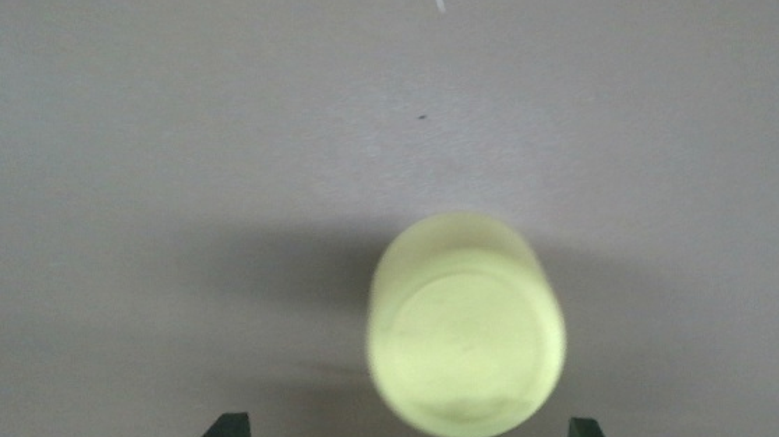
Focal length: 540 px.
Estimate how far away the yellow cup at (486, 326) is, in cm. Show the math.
Physical size: about 5.6 cm
Edge pixels: (369, 326), (563, 326)
Size in pixels = 563 - 369 = 194 px
Depth = focal length * physical size / size in pixels = 540 * 5.6 / 194 = 15.6 cm
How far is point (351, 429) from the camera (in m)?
0.240
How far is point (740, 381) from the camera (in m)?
0.241
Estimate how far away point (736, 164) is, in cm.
23.6
